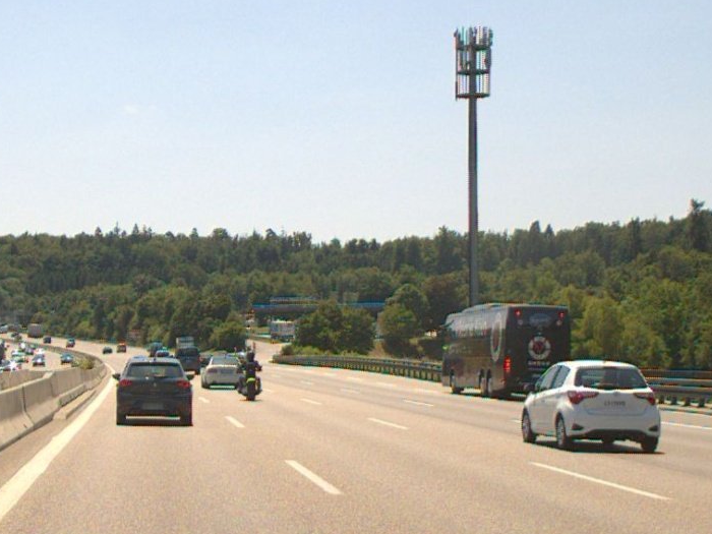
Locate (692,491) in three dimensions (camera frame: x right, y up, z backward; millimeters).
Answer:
(3908, -2515, -19634)

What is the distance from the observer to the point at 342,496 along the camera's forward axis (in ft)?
58.1

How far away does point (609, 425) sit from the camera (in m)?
27.0

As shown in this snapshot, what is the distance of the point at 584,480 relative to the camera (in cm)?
2080

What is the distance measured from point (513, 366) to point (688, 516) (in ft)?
150

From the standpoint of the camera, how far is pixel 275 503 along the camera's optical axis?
55.2 ft

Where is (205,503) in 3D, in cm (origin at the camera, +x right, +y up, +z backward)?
(-154, -232, -1673)

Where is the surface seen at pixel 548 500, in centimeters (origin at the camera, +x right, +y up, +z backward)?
(208, -242, -1805)

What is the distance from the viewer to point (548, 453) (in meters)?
27.0

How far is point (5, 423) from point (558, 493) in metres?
11.5

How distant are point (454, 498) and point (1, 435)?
33.0 feet

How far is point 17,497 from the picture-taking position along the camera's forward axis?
54.9ft

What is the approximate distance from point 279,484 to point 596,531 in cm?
528

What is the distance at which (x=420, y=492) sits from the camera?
1864cm

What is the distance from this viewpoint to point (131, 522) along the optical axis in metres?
14.6

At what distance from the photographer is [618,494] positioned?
62.1 ft
